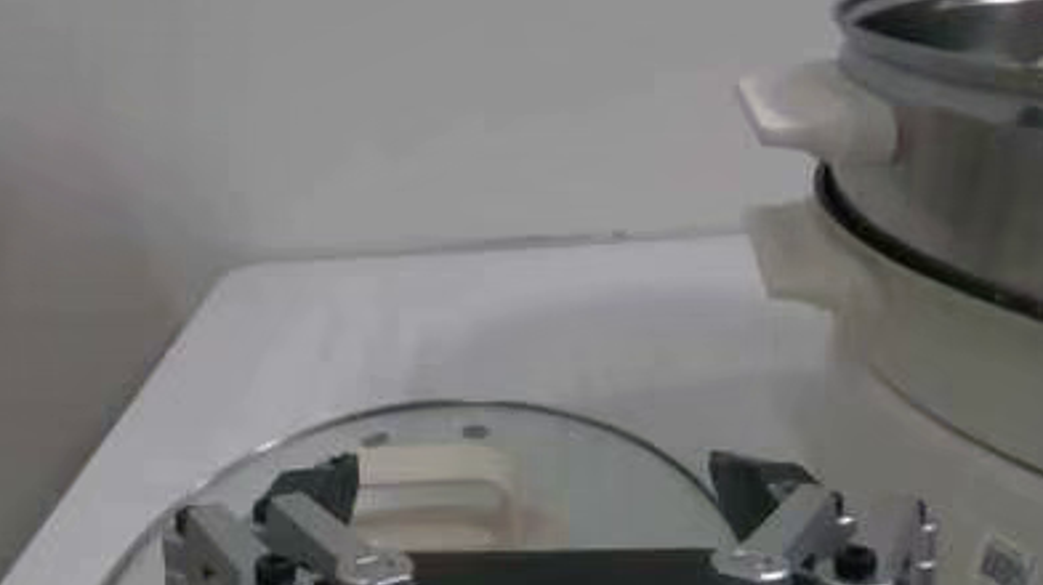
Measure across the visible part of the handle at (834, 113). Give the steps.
Real size ≈ 5.0 cm
Edge pixels: (746, 113), (892, 113)
Size in pixels = 892 - 746 = 146 px
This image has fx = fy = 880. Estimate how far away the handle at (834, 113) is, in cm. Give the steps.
Distance = focal length * real size / size in pixels = 880 * 5.0 / 146 = 30.1 cm
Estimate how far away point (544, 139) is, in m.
0.677
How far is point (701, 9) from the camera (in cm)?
63.6
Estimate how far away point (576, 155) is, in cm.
68.2
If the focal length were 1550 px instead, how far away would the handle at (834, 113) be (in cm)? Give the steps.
Distance = focal length * real size / size in pixels = 1550 * 5.0 / 146 = 53.1 cm
